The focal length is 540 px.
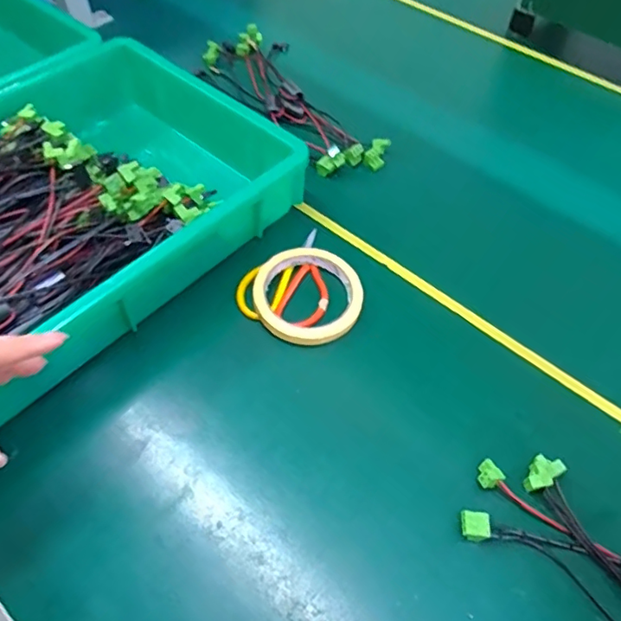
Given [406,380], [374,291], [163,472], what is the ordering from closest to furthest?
[163,472], [406,380], [374,291]

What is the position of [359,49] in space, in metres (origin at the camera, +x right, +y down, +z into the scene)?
(0.090, -0.483, 1.006)

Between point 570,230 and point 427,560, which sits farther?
point 570,230

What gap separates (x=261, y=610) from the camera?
0.351 meters

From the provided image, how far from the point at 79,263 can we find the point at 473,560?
0.371 meters

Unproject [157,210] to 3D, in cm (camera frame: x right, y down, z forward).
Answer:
(-13.4, -8.8, 47.7)

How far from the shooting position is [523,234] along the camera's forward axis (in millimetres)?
792

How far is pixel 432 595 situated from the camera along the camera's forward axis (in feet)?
1.164

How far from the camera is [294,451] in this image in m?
0.413

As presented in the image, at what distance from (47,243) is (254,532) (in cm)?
26.9

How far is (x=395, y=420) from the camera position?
1.412 feet

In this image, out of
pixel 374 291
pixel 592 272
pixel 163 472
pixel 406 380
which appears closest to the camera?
pixel 163 472

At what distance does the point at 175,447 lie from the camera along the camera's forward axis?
0.414 meters

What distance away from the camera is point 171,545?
1.222 ft

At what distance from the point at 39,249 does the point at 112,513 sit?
207 millimetres

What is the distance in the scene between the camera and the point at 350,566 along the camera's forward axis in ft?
1.202

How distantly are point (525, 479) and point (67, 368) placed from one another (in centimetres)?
36.0

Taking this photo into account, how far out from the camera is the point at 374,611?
350 millimetres

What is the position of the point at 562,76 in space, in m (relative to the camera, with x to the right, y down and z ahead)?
(0.365, -0.339, 0.786)

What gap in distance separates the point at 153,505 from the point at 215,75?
55.6 centimetres

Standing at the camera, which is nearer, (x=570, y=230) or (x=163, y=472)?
(x=163, y=472)

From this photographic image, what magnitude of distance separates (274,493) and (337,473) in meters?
0.049

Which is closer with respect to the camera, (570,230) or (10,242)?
(10,242)
